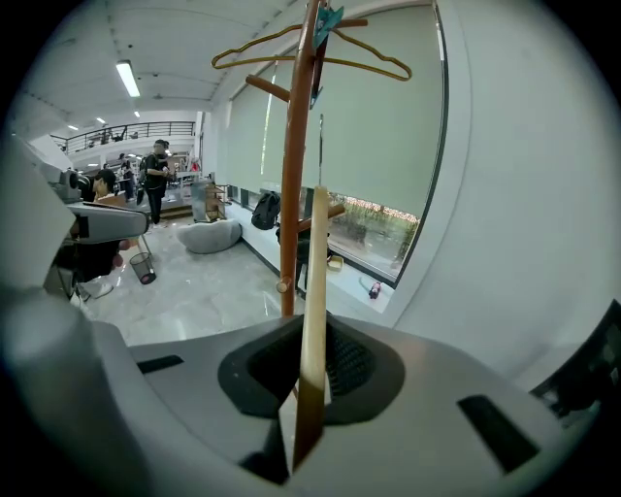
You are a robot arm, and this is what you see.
Q: Compute the depth of the point at 323,171 in camera coordinates.
A: approx. 1.06m
Q: Need depth of the point at 206,225 from the camera.
A: approx. 1.49m
Q: Which has the lower depth value, the point at 232,145 or the point at 283,137?
A: the point at 283,137
Q: So which is further, the point at 246,170 or the point at 219,225?
A: the point at 246,170
Q: How far from the camera would you say the point at 187,324 is?
A: approx. 0.81m
Q: Estimate the real-world distance between the point at 283,137 and the point at 246,170.
A: approx. 1.01m
Q: how far apart the point at 232,145 and the point at 187,324
A: approx. 2.94m
Q: If you measured straight from the point at 323,171 to the point at 206,225 with a ruler, what would you get?
A: approx. 1.45m
